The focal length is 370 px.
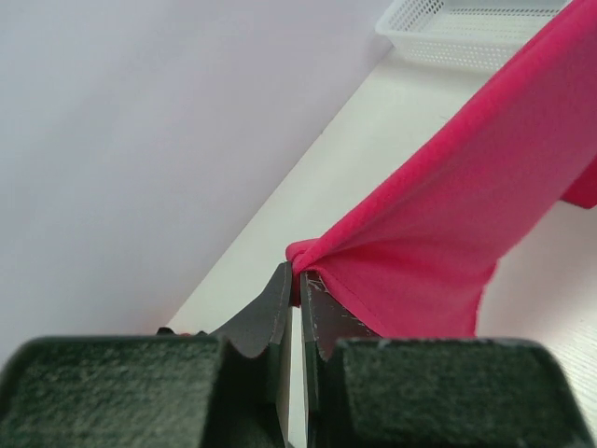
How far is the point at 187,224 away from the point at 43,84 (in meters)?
0.328

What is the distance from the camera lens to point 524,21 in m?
0.739

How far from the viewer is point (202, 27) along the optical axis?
590mm

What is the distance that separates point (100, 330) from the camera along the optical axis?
69.8 centimetres

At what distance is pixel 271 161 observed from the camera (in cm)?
80.0

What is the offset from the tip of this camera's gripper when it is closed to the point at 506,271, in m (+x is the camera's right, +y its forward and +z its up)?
(0.298, 0.375, -0.042)

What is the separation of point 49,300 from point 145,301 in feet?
0.559

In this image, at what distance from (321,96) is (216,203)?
0.332 metres

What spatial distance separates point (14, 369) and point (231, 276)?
754 millimetres

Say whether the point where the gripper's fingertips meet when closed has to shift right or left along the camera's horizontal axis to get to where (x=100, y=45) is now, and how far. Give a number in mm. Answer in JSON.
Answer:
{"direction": "left", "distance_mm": 281}

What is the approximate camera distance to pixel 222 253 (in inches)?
32.17

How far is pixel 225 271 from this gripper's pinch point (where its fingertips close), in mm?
664

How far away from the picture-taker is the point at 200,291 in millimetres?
796

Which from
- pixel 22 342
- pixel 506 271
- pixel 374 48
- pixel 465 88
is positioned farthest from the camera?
pixel 374 48

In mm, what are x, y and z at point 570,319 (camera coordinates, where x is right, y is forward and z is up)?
(344, 462, -115)

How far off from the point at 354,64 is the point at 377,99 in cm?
9.9

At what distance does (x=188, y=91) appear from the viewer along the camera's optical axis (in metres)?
0.618

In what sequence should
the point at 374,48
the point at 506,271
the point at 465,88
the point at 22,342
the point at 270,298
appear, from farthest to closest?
the point at 374,48 → the point at 465,88 → the point at 22,342 → the point at 506,271 → the point at 270,298

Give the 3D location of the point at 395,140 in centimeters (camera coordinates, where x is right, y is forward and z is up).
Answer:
(19.3, 74.1, 18.1)

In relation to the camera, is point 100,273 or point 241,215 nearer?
point 100,273

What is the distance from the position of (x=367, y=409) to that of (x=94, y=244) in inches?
27.23

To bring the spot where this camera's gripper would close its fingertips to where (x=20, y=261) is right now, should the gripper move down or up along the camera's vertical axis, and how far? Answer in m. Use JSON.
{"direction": "down", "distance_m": 0.032}

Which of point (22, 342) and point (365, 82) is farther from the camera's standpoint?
point (365, 82)

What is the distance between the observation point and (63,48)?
1.592ft

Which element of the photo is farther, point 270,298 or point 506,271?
point 506,271

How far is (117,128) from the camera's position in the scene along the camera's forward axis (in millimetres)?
569

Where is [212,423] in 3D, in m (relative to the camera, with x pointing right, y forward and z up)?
(-0.009, 0.035, -0.019)
